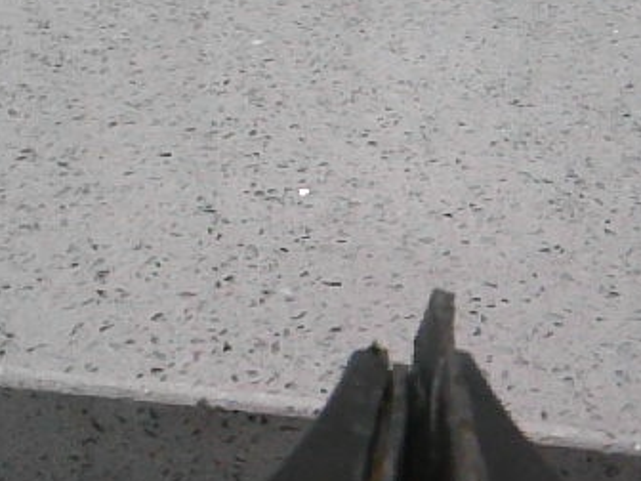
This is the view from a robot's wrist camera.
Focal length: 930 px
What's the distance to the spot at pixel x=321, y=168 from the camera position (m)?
0.239
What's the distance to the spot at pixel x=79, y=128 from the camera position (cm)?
25.3
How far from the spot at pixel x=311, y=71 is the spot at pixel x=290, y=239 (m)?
0.084
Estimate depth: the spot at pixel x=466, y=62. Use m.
0.290
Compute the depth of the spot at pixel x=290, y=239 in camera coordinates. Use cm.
21.5
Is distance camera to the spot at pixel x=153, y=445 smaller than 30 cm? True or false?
True
